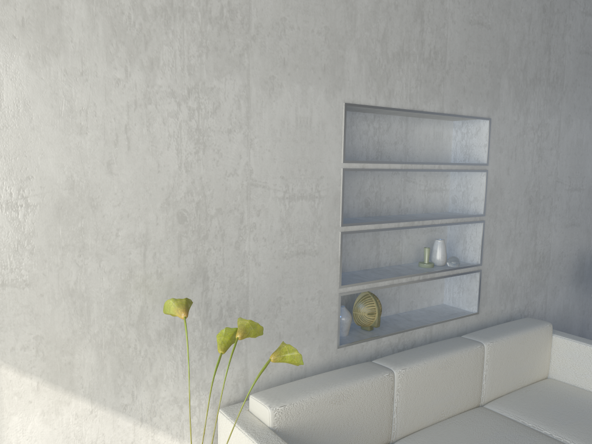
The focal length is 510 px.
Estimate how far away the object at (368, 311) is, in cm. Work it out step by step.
Opposite edges: (366, 291), (366, 330)
Real size ≈ 17.7 cm
Size in pixels = 330 - 291 = 39 px
Distance = focal length · real size / size in pixels = 510 · 17.7 / 39 = 231.5 cm
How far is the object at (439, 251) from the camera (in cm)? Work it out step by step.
Opposite edges: (439, 239), (438, 266)
Real size ≈ 13.6 cm
Size in pixels = √((439 - 438)² + (266 - 239)²) = 27 px
Distance = focal length · real size / size in pixels = 510 · 13.6 / 27 = 256.9 cm
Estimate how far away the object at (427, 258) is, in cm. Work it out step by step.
Opposite edges: (426, 247), (426, 268)
Real size ≈ 10.4 cm
Size in pixels = 268 - 247 = 21 px
Distance = focal length · real size / size in pixels = 510 · 10.4 / 21 = 252.6 cm
